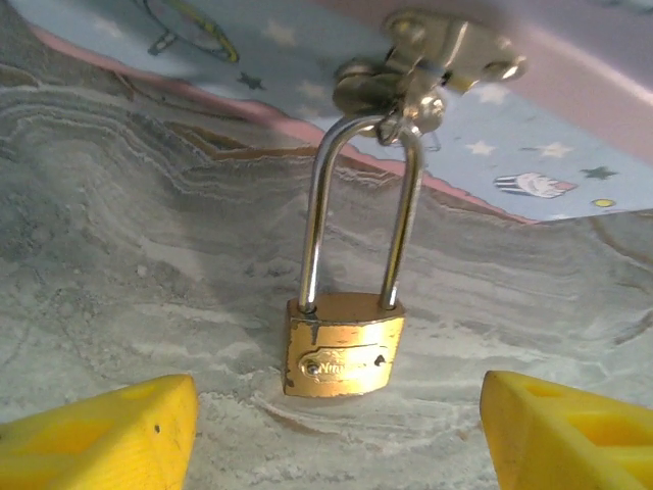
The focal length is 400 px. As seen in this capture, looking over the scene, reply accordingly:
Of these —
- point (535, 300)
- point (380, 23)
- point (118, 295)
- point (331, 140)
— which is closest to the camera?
point (380, 23)

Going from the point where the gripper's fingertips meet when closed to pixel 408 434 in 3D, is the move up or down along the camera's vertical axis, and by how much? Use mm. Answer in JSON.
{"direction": "down", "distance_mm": 24}

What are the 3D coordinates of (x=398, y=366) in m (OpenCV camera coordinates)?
(0.021, 0.038, 0.124)

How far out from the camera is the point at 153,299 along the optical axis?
0.103m

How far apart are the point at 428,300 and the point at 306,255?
0.054 metres

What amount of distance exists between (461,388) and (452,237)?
0.049 metres

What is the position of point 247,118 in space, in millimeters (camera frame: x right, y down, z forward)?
(-23, -35, 110)

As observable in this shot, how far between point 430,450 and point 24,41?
15.9 cm

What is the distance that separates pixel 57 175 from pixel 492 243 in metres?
0.129

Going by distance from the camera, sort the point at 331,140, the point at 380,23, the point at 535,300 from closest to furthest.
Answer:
the point at 380,23 < the point at 331,140 < the point at 535,300

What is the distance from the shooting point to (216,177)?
10.9 centimetres

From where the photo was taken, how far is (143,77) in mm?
101

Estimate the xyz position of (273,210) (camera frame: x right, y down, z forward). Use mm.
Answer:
(-16, -10, 114)

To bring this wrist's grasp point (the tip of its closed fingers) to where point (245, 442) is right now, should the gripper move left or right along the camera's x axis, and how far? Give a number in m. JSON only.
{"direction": "left", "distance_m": 0.025}

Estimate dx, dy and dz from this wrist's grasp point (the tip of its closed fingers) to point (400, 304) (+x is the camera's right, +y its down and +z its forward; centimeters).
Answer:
(1.7, -2.0, 1.1)

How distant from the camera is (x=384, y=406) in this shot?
12.2cm

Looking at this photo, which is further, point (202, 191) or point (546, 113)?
point (202, 191)

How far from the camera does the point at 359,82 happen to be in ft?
0.242

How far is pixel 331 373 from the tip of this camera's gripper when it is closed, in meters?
0.009

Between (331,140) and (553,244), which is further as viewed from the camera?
(553,244)

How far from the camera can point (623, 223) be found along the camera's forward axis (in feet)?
0.507

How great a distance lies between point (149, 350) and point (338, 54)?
0.084 metres

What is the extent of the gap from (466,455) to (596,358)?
6.3 cm

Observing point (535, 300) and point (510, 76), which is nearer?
point (510, 76)

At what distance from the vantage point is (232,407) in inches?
4.27

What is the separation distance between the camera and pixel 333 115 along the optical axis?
9.5 centimetres

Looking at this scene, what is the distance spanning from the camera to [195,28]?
0.073 m
